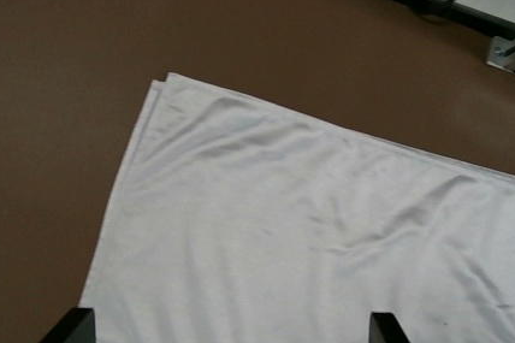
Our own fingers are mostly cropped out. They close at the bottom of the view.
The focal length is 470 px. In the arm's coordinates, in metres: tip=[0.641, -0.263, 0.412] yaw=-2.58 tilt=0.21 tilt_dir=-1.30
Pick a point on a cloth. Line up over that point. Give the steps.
Cloth: at (265, 224)
Spot straight below the gripper: (236, 244)
Offset right in the picture ≈ 0.037 m
Offset up in the picture ≈ 0.024 m
Picture right, in the arm's axes = (cos(yaw), sin(yaw)) = (cos(-2.58), sin(-2.58)) = (-0.846, -0.533)
Picture up, in the arm's axes = (-sin(yaw), cos(yaw)) = (0.533, -0.846)
Move = offset right × picture right + offset up × picture up = 0.037 × (-0.846, -0.533) + 0.024 × (0.533, -0.846) = (-0.019, -0.040) m
New position = tip + move = (0.641, -0.263) + (-0.019, -0.040) = (0.622, -0.303) m
Length of the move = √((-0.019)² + (-0.040)²) = 0.044 m
Lined up before the move (within 0.02 m)? 0.044 ≥ 0.02, so no
